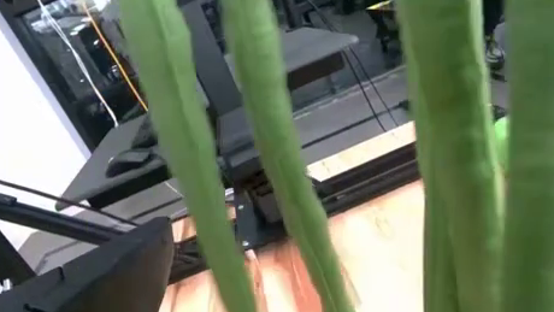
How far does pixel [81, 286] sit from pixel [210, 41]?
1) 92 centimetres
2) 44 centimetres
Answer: 2)
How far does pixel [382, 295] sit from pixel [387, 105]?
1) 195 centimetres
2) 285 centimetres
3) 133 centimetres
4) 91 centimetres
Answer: 2)
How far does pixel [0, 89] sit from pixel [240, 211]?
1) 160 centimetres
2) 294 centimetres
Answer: 2)
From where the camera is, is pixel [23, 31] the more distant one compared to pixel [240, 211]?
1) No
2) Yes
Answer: 2)
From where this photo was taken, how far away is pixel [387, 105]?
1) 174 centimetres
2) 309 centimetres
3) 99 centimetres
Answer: 2)
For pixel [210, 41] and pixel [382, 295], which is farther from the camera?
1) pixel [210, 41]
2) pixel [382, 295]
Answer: 1)
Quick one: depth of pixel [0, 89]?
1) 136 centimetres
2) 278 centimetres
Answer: 2)
